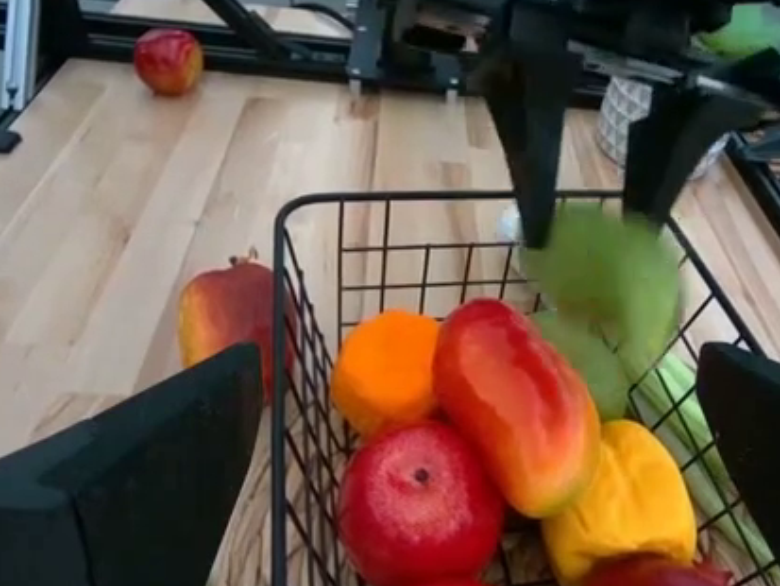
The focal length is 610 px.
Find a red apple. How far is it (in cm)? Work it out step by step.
Location: (165, 48)
Endpoints: (169, 29), (169, 95)
Size in the image = 95 - 29 = 66 px
Physical size ≈ 6.4 cm
Depth = focal length * physical size / size in the image = 610 * 6.4 / 66 = 59.2 cm
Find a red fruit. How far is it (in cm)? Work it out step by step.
Location: (422, 501)
Endpoints: (339, 521), (494, 490)
Size in the image = sqrt((494 - 339)^2 + (521 - 490)^2) = 158 px
Physical size ≈ 7.0 cm
Depth = focal length * physical size / size in the image = 610 * 7.0 / 158 = 27.0 cm
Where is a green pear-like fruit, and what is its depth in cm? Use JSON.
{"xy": [601, 271], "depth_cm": 24.9}
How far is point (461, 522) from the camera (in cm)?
26.2
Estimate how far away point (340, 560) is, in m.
0.31
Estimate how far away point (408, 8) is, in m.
0.23
